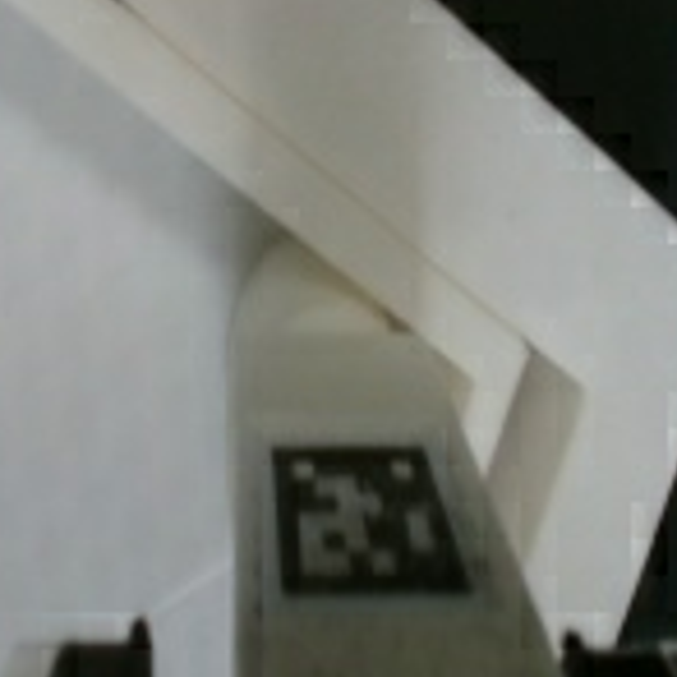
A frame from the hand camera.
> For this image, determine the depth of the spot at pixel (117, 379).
0.139 metres
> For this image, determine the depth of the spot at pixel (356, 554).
0.072 metres
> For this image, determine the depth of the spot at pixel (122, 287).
0.136 metres
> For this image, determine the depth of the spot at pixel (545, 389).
0.128 metres
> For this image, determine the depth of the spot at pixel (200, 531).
0.147 metres
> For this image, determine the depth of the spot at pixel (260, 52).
0.105 metres
